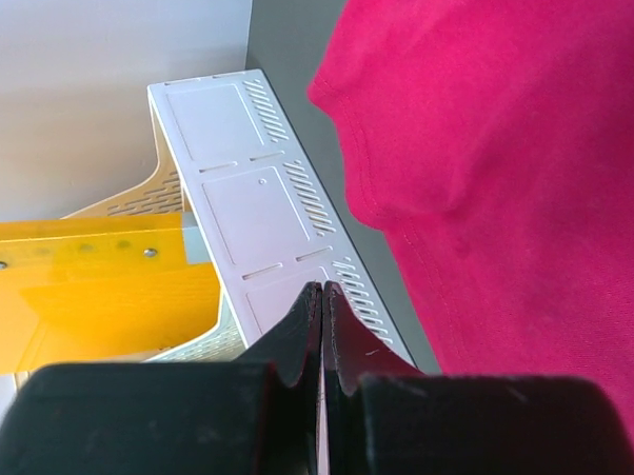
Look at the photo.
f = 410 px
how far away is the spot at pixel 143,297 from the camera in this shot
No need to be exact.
33 cm
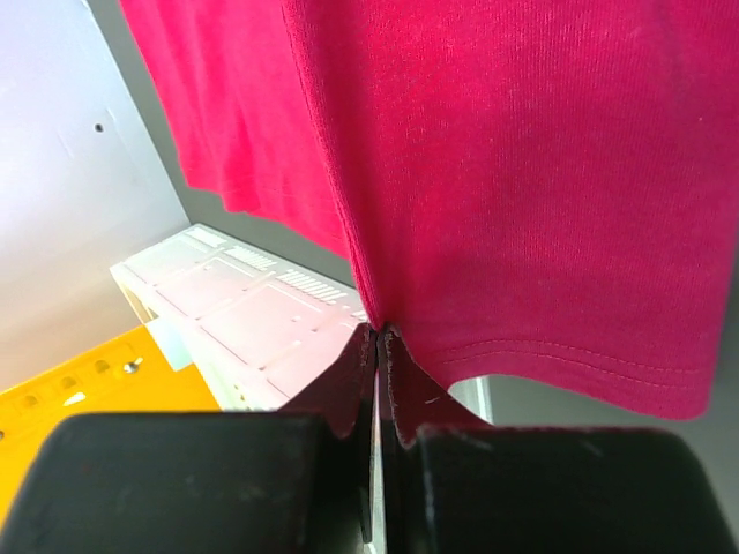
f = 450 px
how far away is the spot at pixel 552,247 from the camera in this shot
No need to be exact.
15 cm
